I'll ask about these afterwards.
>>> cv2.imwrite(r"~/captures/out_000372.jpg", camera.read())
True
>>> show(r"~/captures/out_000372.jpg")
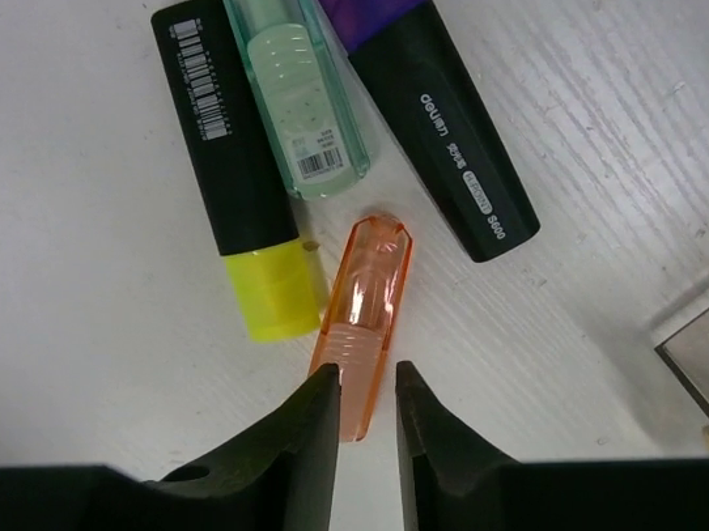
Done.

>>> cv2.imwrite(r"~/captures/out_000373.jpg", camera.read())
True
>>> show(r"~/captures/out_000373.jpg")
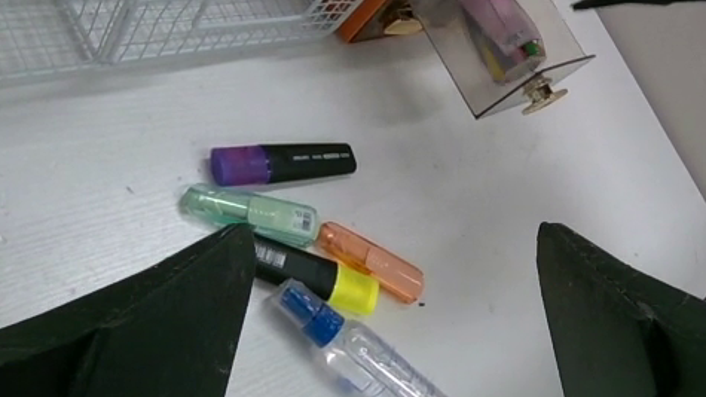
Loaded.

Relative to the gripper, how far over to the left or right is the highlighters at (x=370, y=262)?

Left 2.3 centimeters

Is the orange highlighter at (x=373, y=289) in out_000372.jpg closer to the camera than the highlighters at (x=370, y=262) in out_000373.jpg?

Yes

